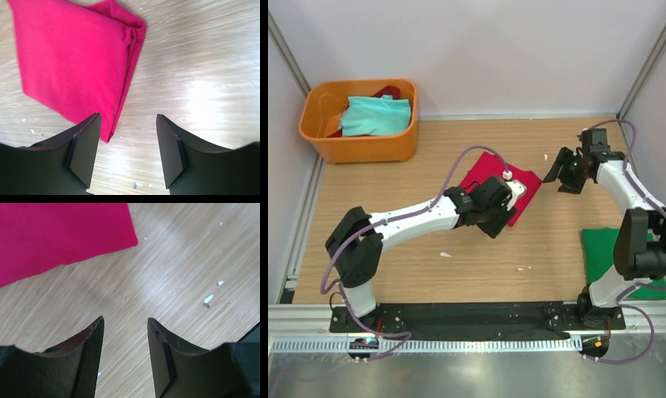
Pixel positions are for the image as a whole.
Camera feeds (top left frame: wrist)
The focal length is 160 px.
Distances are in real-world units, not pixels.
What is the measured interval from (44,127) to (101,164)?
18.7 cm

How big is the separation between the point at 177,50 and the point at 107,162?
292 mm

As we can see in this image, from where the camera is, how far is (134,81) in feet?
0.789

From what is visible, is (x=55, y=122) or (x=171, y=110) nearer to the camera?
(x=171, y=110)

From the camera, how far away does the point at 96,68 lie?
0.236 metres

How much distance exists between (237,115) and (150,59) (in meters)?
0.131

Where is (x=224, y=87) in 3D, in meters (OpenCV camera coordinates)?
(0.112, -0.012, 0.188)

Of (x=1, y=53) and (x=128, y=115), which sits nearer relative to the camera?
(x=128, y=115)

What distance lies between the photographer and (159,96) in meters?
0.232

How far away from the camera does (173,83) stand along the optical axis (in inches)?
8.43

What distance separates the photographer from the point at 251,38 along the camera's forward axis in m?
0.157

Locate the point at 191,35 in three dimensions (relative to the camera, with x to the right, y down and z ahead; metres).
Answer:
(0.070, -0.071, 0.179)

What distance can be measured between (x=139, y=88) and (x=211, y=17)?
126 millimetres

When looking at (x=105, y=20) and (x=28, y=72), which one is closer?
(x=105, y=20)

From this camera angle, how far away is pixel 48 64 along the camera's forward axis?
0.278 meters

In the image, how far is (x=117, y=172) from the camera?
1.204 feet

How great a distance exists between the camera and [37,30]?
0.832 ft
